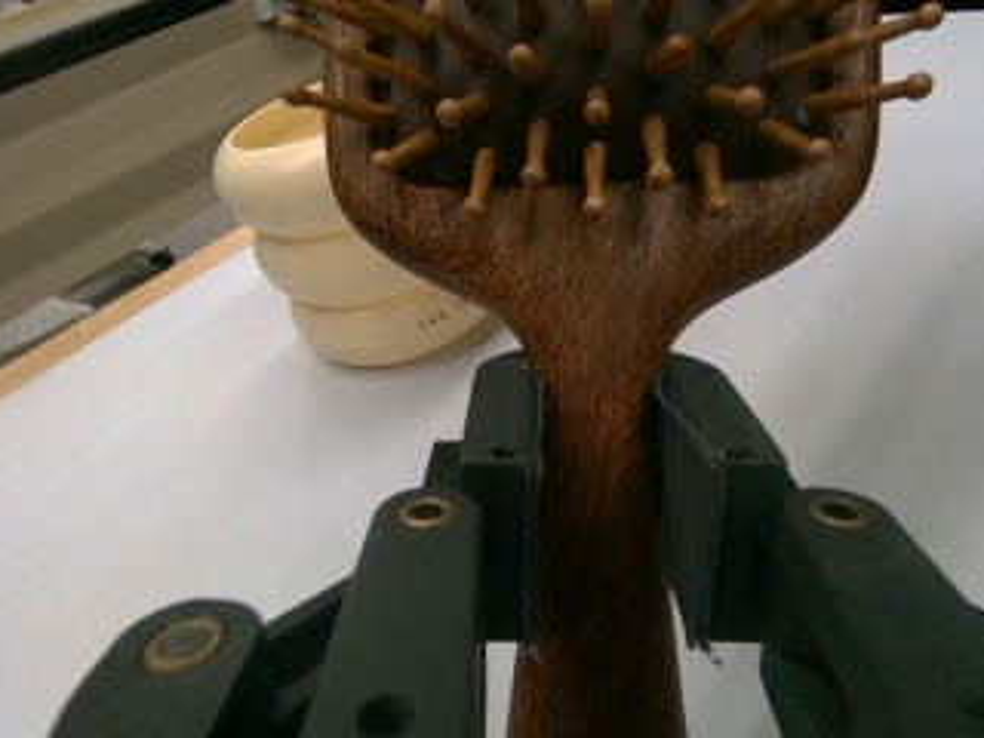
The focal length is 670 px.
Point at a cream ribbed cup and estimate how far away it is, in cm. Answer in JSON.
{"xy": [336, 269], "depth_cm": 25.1}
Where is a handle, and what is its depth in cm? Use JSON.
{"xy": [591, 508], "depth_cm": 8.6}
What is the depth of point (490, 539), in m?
0.075
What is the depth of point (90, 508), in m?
0.269
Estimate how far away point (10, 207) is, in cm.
114.8
